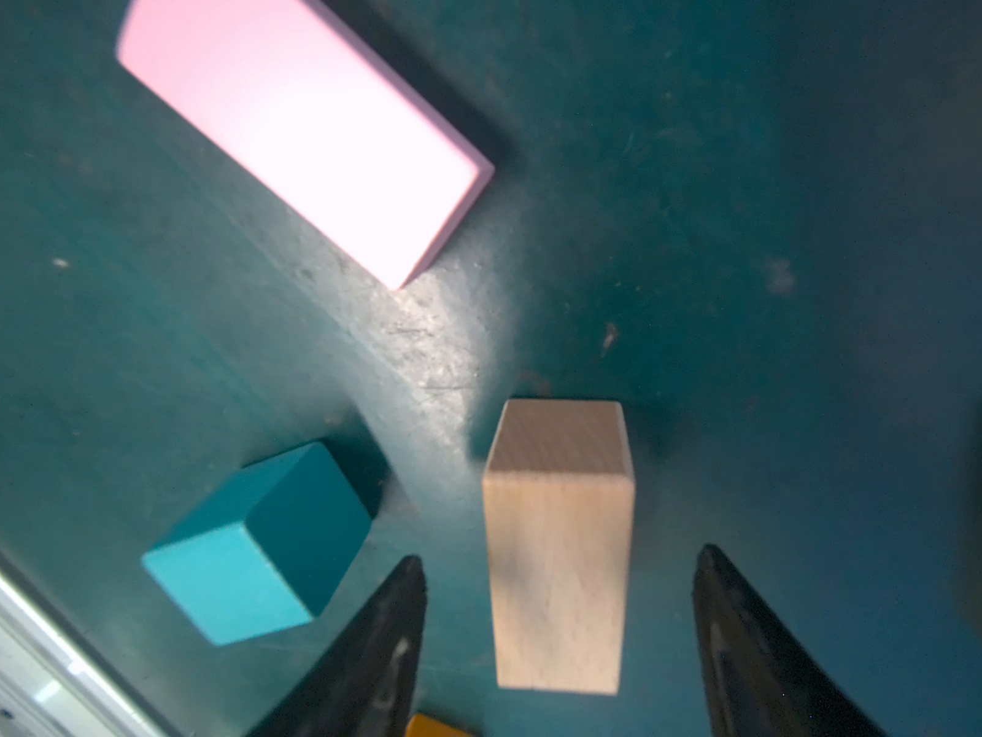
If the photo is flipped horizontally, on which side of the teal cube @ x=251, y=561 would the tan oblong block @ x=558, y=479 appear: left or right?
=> left
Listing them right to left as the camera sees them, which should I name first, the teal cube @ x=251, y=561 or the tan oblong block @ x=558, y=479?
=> the tan oblong block
